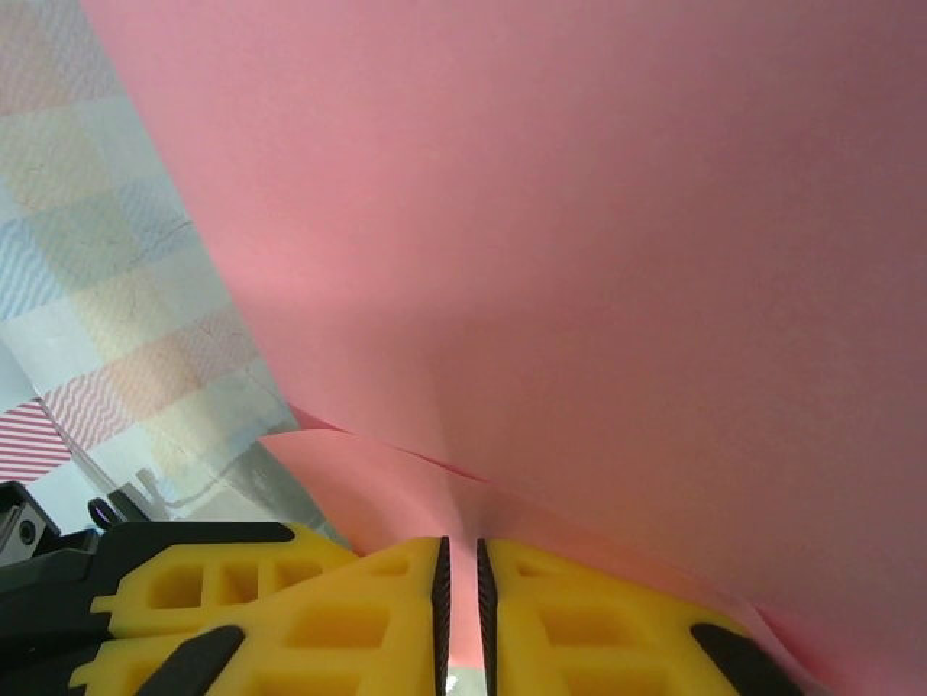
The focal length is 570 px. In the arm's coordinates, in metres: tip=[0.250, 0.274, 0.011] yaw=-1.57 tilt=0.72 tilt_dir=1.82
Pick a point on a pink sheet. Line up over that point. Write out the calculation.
Pink sheet: at (590, 254)
Where the gripper would land: (478, 551)
Error right in the picture ≈ 0.015 m
Error up in the picture ≈ 0.059 m
Picture right, in the arm's axes = (cos(yaw), sin(yaw)) = (cos(-1.57), sin(-1.57)) = (0.001, -1.000)
Picture up, in the arm's axes = (-sin(yaw), cos(yaw)) = (1.000, 0.001)
Move = error right × picture right + error up × picture up = 0.015 × (0.001, -1.000) + 0.059 × (1.000, 0.001) = (0.059, -0.015) m
Goal = tip + move = (0.250, 0.274) + (0.059, -0.015) = (0.309, 0.259) m
Distance to move = √(0.059² + (-0.015)²) = 0.061 m
Lined up before the move (within 0.02 m)? 0.061 ≥ 0.02, so no
